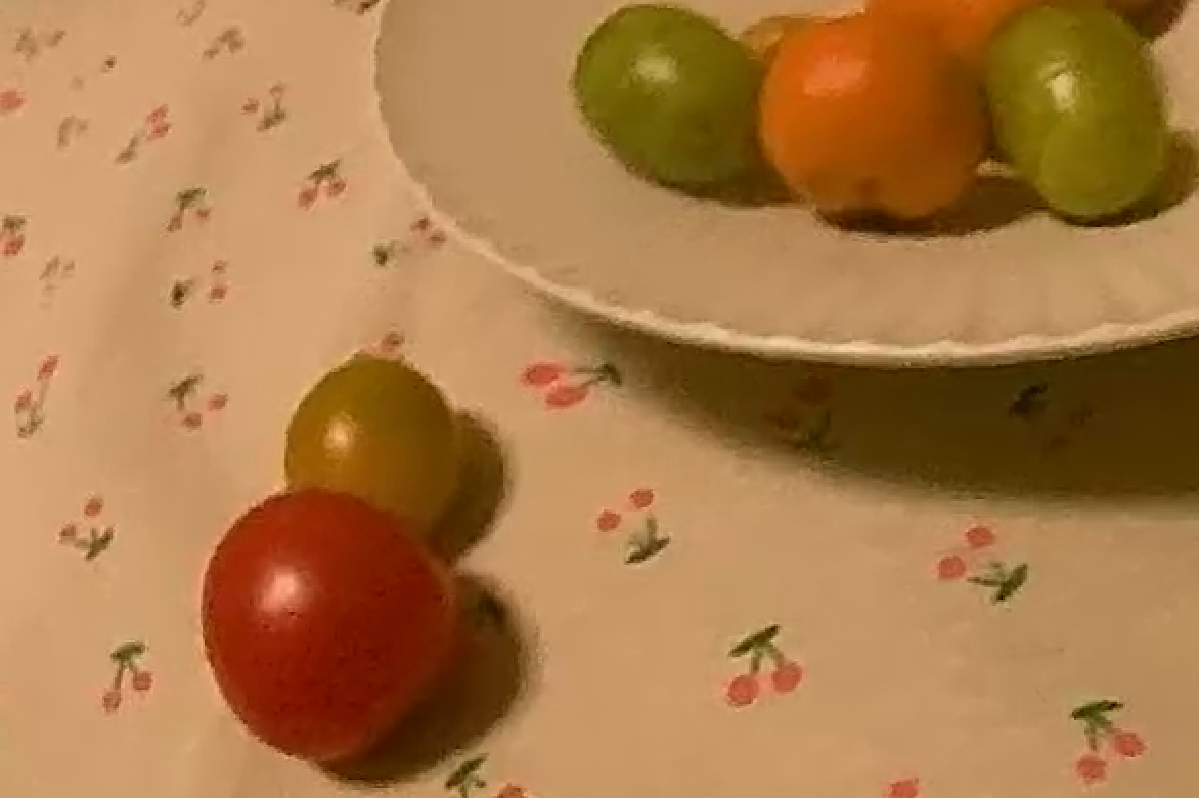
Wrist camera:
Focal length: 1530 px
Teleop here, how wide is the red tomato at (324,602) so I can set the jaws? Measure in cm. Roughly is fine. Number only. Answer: 4
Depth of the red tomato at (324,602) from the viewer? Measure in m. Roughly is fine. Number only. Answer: 0.21
